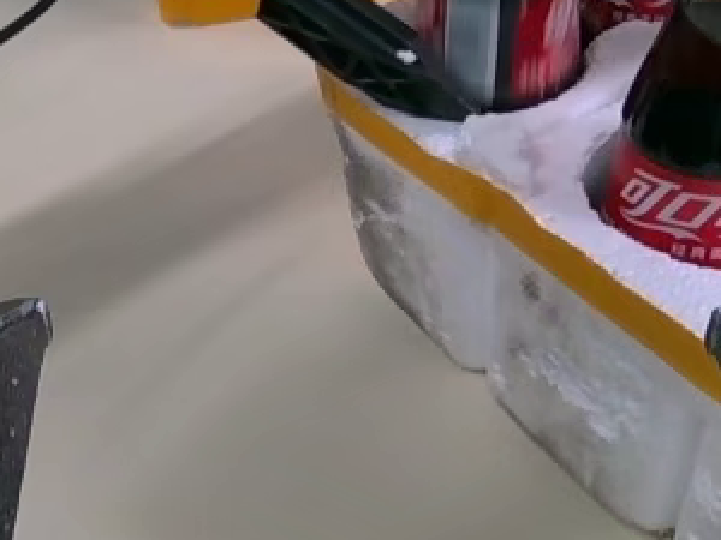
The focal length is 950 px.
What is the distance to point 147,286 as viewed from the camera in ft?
1.264

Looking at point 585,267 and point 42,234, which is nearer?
point 585,267

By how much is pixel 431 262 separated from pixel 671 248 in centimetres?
8.6

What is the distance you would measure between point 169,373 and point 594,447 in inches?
6.00

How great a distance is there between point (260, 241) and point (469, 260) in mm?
129

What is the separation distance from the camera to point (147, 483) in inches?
12.38

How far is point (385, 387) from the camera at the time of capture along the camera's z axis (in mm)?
344

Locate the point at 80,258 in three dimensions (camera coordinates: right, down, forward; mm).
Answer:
(-120, -5, 400)

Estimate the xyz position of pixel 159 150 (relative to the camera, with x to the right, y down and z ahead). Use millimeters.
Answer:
(-97, -59, 455)

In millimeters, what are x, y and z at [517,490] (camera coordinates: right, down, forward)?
(50, 71, 311)

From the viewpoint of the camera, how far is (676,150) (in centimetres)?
24.7

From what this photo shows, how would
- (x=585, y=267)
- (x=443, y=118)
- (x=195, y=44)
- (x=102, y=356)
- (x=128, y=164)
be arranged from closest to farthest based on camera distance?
1. (x=585, y=267)
2. (x=443, y=118)
3. (x=102, y=356)
4. (x=128, y=164)
5. (x=195, y=44)

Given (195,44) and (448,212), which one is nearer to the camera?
(448,212)

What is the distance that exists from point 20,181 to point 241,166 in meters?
0.107

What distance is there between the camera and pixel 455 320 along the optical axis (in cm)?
33.0

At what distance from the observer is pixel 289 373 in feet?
1.145

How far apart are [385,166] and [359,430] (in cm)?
9.1

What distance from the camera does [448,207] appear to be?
29.4 centimetres

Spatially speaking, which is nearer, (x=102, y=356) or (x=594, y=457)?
(x=594, y=457)

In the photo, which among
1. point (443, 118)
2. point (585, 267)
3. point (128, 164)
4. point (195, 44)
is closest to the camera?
point (585, 267)

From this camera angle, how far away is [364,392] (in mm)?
342

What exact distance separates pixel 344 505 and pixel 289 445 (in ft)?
0.099

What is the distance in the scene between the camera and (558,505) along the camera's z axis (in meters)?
0.307
